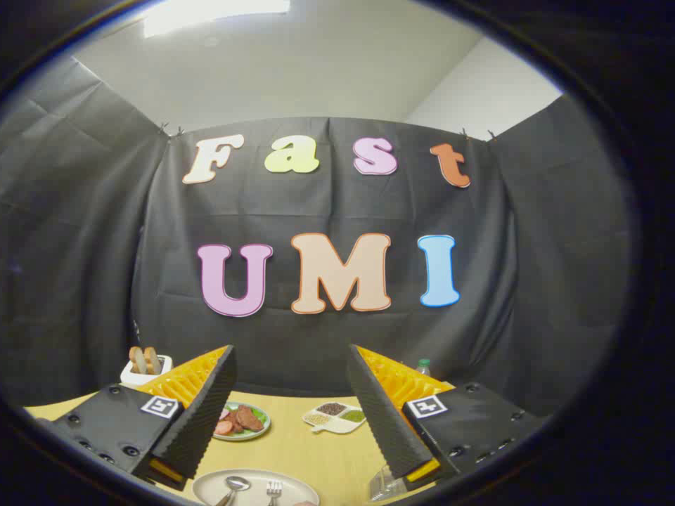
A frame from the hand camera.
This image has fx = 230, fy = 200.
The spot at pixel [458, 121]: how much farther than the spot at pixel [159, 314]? 52.1 centimeters
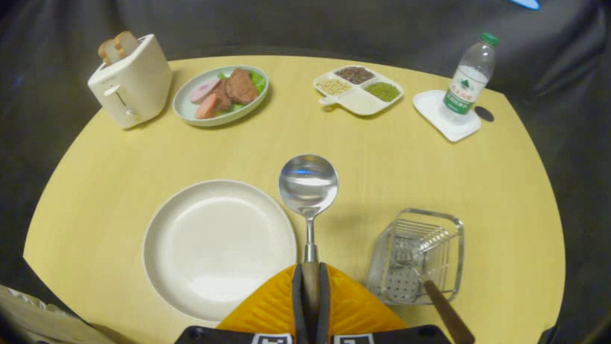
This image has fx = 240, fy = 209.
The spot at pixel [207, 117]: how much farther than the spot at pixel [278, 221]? 12.8 centimeters
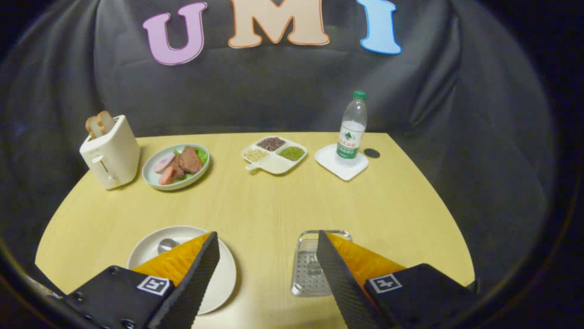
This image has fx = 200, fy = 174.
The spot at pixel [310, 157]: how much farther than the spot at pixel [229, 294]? 36.7 centimeters
